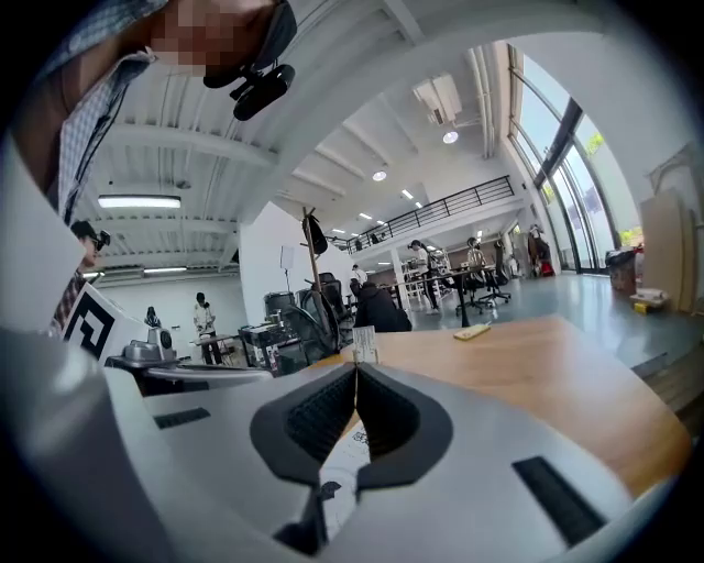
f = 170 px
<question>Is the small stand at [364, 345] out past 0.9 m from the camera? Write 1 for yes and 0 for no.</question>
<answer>0</answer>
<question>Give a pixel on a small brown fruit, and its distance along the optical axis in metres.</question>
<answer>not visible</answer>
